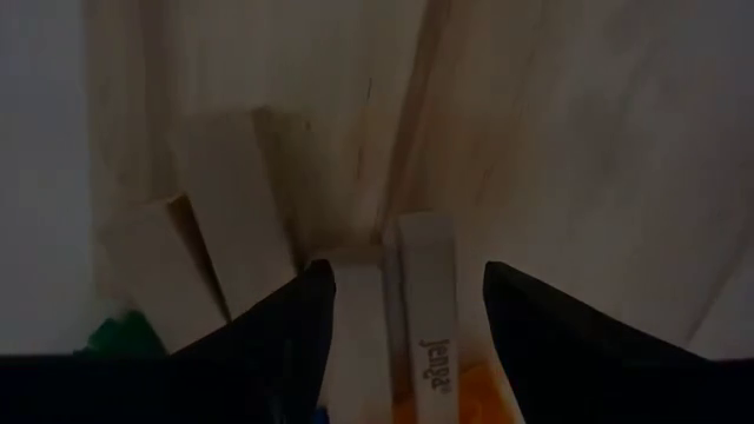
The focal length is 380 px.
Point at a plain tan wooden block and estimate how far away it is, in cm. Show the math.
Location: (224, 180)
Opposite edges: (198, 222), (273, 200)
Apparent size = √((273 − 198)² + (222 − 200)²) = 78 px
Physical size ≈ 2.4 cm
Distance = focal length × physical size ÷ apparent size = 380 × 2.4 ÷ 78 = 11.7 cm
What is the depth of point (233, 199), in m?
0.11
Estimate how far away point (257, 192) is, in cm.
11.5
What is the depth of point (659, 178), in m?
0.13
